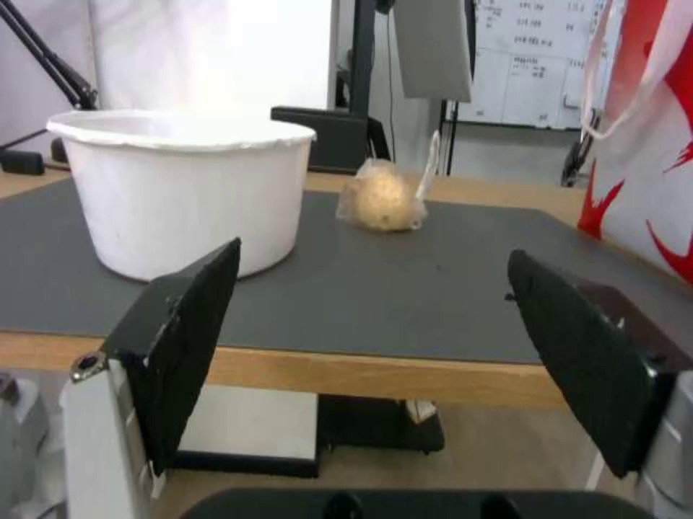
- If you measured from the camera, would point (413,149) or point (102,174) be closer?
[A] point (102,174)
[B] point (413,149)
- A
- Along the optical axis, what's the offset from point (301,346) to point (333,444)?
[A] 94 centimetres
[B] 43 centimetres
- A
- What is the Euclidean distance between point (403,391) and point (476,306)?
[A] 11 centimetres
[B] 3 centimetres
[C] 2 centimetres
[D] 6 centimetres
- A
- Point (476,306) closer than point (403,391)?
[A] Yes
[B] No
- B
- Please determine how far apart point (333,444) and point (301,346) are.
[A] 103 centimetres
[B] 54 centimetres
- A
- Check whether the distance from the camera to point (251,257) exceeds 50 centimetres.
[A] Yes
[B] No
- B
